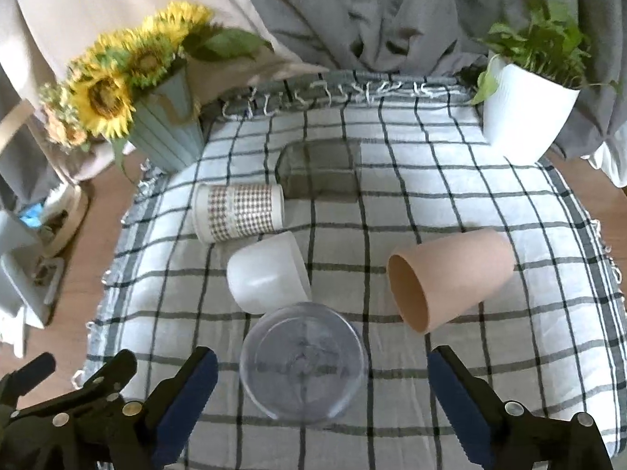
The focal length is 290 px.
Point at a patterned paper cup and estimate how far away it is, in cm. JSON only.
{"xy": [239, 214], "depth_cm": 28.9}
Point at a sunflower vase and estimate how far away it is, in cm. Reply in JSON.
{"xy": [165, 132], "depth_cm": 34.8}
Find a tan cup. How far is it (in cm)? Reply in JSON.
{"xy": [450, 279], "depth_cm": 20.6}
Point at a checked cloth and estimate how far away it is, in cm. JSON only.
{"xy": [411, 453], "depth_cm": 20.3}
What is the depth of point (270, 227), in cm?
30.8
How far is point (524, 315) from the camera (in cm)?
24.2
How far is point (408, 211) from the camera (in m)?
0.322
